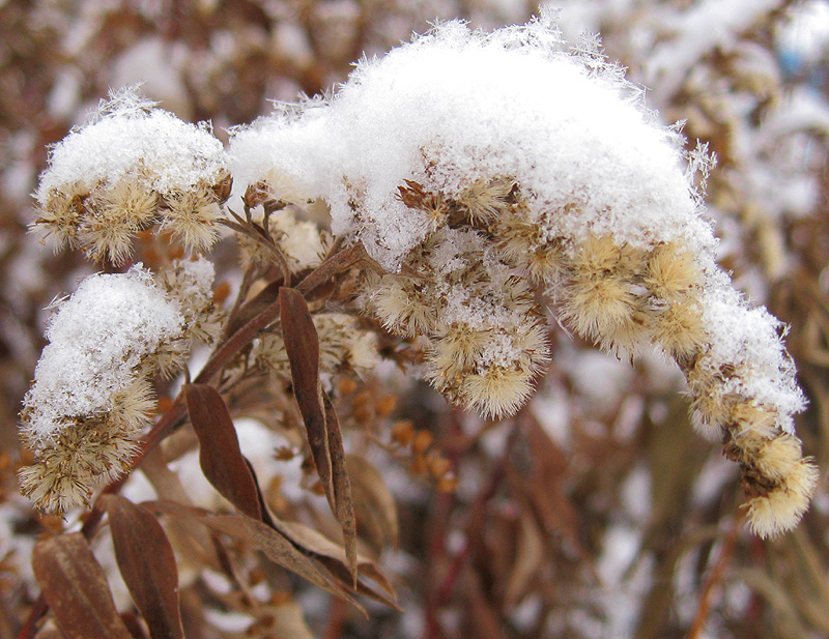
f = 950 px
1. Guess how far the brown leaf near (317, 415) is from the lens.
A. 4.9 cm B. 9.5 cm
B. 9.5 cm
